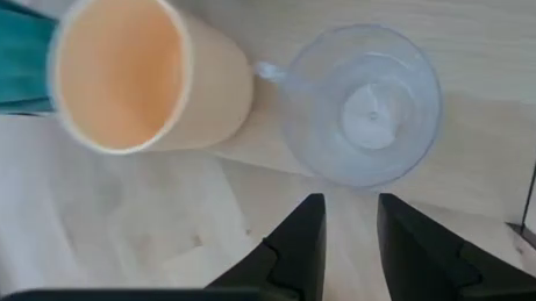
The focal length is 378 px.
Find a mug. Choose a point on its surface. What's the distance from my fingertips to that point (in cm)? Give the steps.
Where the fingertips would meet: at (352, 213), depth ≈ 11.0 cm
Mug: at (135, 69), depth ≈ 23.3 cm
Forward = object depth - fingertip depth = 23.3 - 11.0 = 12.3 cm
Right of the fingertips ≈ -12.4 cm
Down from the fingertips ≈ -6.8 cm
Straight-line distance = sqrt(forward^2 + right^2 + down^2) = sqrt(12.3^2 + (-12.4)^2 + (-6.8)^2) = 18.7 cm
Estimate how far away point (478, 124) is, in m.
0.23
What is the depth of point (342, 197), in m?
0.29
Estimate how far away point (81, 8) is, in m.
0.19
